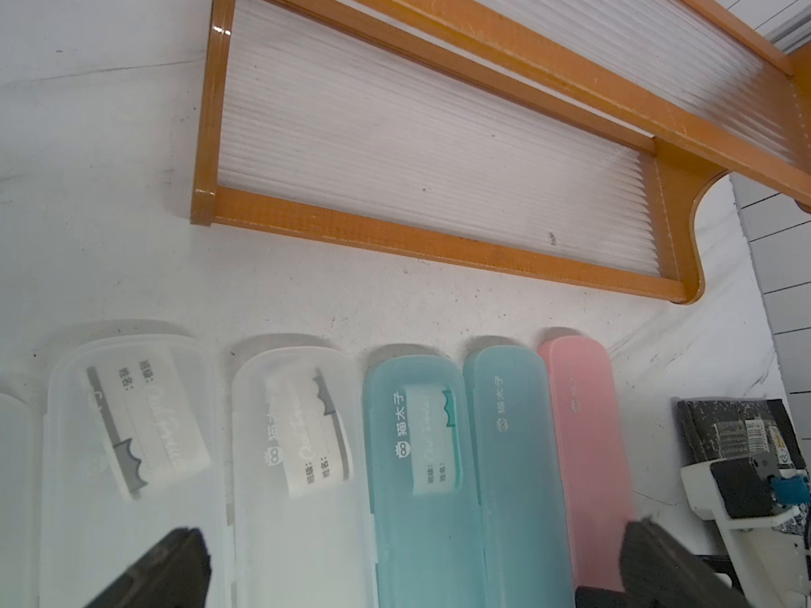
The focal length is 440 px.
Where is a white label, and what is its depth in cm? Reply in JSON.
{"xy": [158, 453], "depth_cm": 23.2}
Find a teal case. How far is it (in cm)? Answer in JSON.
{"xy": [421, 466], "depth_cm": 29.5}
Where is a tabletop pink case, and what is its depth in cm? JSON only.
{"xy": [597, 485], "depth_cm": 37.3}
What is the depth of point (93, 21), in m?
0.268
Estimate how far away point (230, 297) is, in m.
0.269
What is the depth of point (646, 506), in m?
0.408
